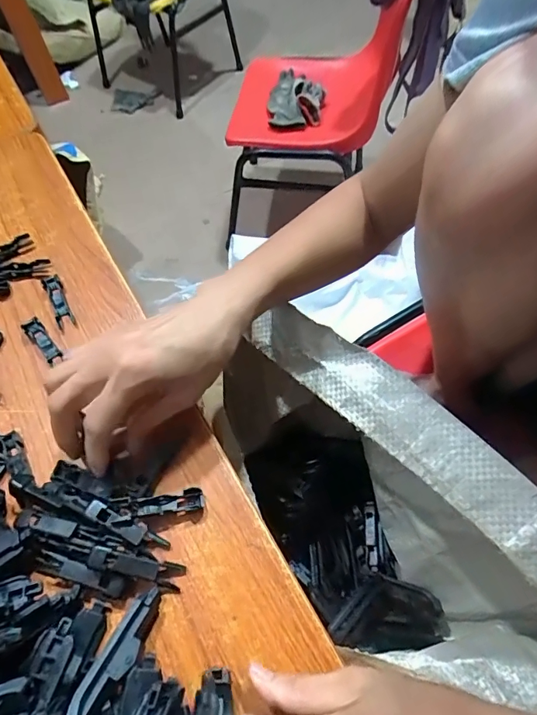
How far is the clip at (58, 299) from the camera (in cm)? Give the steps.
Edges: (43, 278), (62, 329)
Actual size ~ 4.5 cm
Size in pixels = sqrt((62 - 43)**2 + (329 - 278)**2) = 54 px
Focal length ~ 440 px
Depth = focal length * actual size / size in pixels = 440 * 4.5 / 54 = 36.7 cm
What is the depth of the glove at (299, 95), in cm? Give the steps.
Edges: (290, 68), (290, 128)
Actual size ~ 14.1 cm
Size in pixels = 128 - 68 = 60 px
Depth = focal length * actual size / size in pixels = 440 * 14.1 / 60 = 103.4 cm
